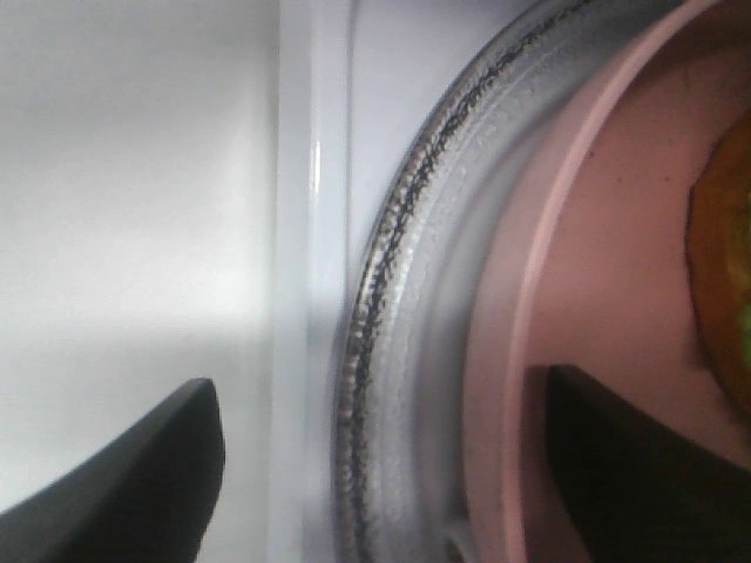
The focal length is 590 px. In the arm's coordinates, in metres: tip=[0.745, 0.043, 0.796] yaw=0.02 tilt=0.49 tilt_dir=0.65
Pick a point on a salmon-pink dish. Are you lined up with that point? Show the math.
Salmon-pink dish: at (599, 269)
Spot straight below the gripper: (376, 412)
Error right in the picture: about 0.055 m
Error up in the picture: about 0.029 m
Picture right, in the arm's axes = (cos(yaw), sin(yaw)) = (cos(0.02), sin(0.02)) = (1.000, 0.020)
Picture up, in the arm's axes = (-sin(yaw), cos(yaw)) = (-0.020, 1.000)
Move = error right * picture right + error up * picture up = 0.055 * (1.000, 0.020) + 0.029 * (-0.020, 1.000) = (0.054, 0.030) m
Goal = tip + move = (0.745, 0.043) + (0.054, 0.030) = (0.799, 0.073) m
Length of the move = sqrt(0.054^2 + 0.030^2) = 0.062 m
Lined up (within 0.02 m)? 0.062 >= 0.02, so no
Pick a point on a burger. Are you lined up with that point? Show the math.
Burger: at (722, 269)
Spot straight below the gripper: (376, 412)
Error right in the picture: about 0.075 m
Error up in the picture: about 0.030 m
Picture right, in the arm's axes = (cos(yaw), sin(yaw)) = (cos(0.02), sin(0.02)) = (1.000, 0.020)
Picture up, in the arm's axes = (-sin(yaw), cos(yaw)) = (-0.020, 1.000)
Move = error right * picture right + error up * picture up = 0.075 * (1.000, 0.020) + 0.030 * (-0.020, 1.000) = (0.074, 0.032) m
Goal = tip + move = (0.745, 0.043) + (0.074, 0.032) = (0.819, 0.075) m
Length of the move = sqrt(0.074^2 + 0.032^2) = 0.081 m
Lined up (within 0.02 m)? 0.081 >= 0.02, so no
